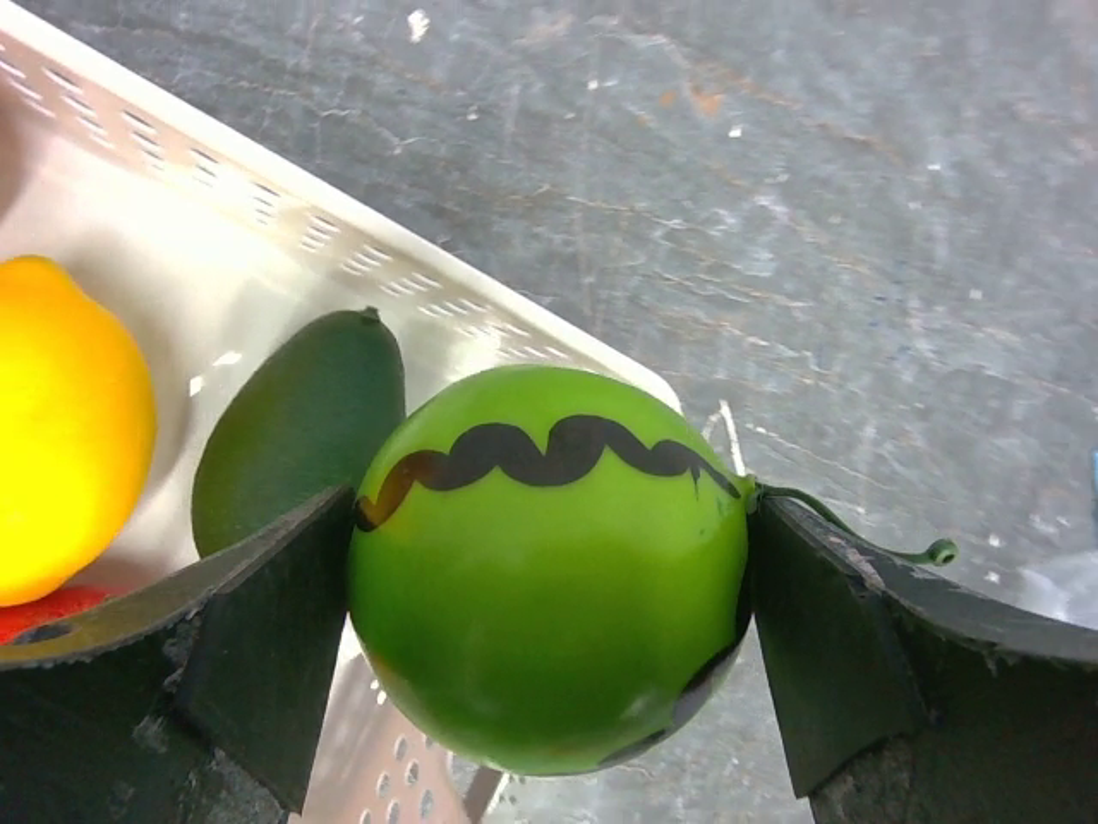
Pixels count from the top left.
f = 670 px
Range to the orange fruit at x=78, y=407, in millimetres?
162 millimetres
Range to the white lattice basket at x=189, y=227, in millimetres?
213 millimetres
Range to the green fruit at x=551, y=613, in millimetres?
103 millimetres
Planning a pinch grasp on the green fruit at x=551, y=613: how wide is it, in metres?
0.070 metres
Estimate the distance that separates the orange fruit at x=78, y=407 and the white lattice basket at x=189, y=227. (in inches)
3.0 inches
